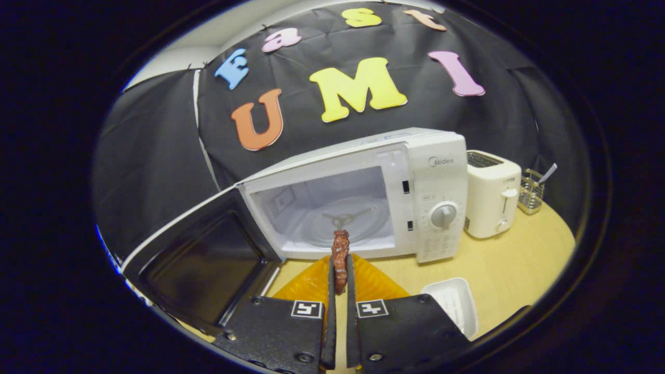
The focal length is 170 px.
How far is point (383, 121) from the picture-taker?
22.97 inches

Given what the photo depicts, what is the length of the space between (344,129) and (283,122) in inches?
10.87

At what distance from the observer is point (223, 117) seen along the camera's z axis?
63.6cm

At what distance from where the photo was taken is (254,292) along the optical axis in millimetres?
249

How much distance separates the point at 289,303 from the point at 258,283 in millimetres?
298

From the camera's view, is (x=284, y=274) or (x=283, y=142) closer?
(x=284, y=274)

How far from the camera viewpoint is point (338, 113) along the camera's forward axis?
23.98 inches

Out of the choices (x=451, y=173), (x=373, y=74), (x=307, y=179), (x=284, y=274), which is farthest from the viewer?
(x=373, y=74)

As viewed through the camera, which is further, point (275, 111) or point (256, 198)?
point (275, 111)

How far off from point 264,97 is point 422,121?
693mm

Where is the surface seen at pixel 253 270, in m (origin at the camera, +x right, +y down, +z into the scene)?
(-0.172, 0.193, 0.286)

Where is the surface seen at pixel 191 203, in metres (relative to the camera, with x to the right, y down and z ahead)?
(-0.759, 0.077, 0.641)

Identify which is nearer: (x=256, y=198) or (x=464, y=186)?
(x=464, y=186)

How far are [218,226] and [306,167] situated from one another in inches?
8.15

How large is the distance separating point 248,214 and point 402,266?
342mm

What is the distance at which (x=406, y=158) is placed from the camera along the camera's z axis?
0.207 meters

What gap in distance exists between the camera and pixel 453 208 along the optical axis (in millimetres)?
196

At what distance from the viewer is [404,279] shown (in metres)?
0.244

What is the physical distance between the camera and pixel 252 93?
596mm

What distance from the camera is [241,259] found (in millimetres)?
273

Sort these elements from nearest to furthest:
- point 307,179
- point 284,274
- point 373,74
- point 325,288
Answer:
point 325,288
point 307,179
point 284,274
point 373,74

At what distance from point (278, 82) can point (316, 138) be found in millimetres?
372

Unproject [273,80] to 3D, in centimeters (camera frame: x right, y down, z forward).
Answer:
(-28.5, -58.2, 57.9)
